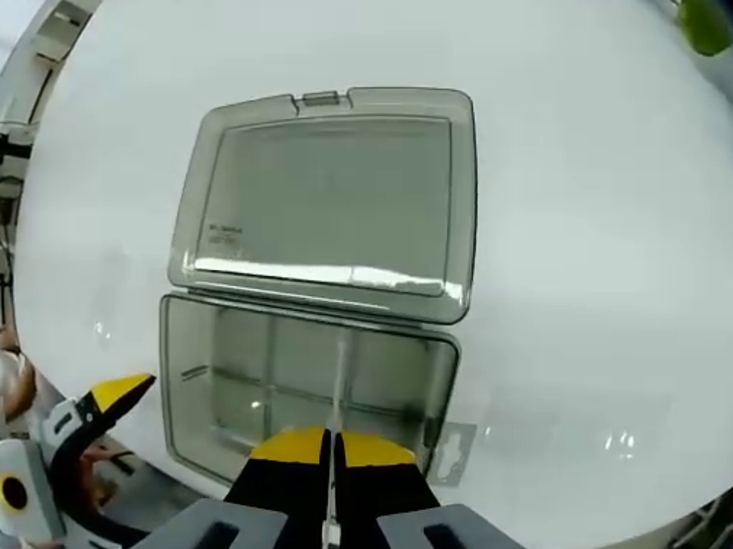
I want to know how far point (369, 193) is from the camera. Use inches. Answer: 5.8 inches
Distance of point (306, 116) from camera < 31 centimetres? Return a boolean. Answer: true
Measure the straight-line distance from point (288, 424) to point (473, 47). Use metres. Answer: 0.287 metres
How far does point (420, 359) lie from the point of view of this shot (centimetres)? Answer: 16.4 centimetres
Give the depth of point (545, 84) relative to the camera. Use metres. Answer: 0.151 metres
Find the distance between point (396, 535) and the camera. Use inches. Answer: 1.9 inches
